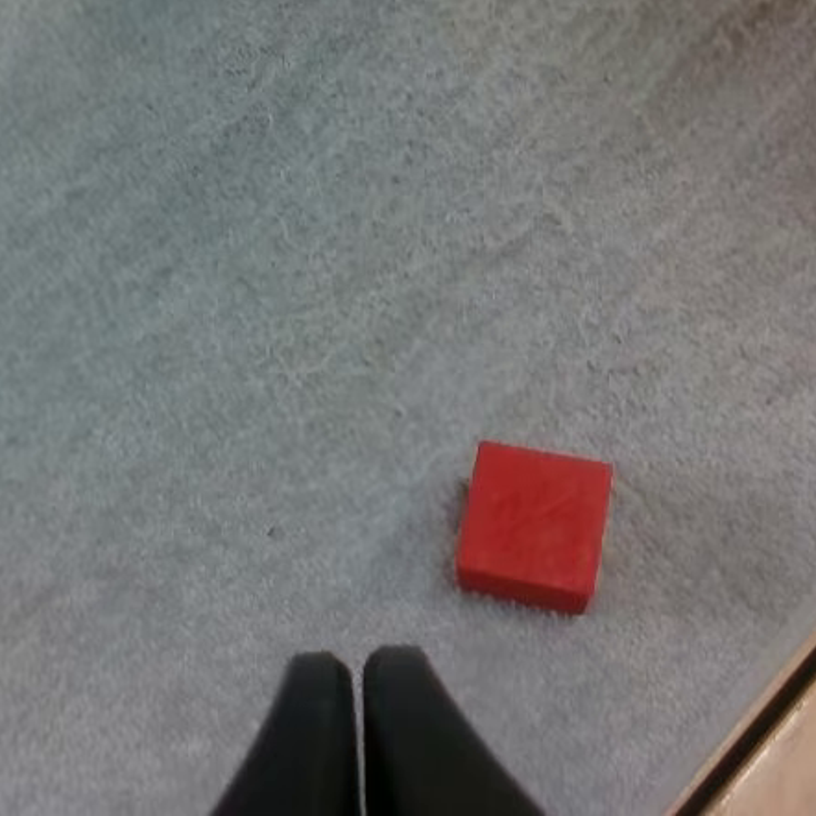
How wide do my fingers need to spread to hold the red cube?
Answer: 4.0 centimeters.
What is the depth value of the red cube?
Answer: 32.4 centimeters.
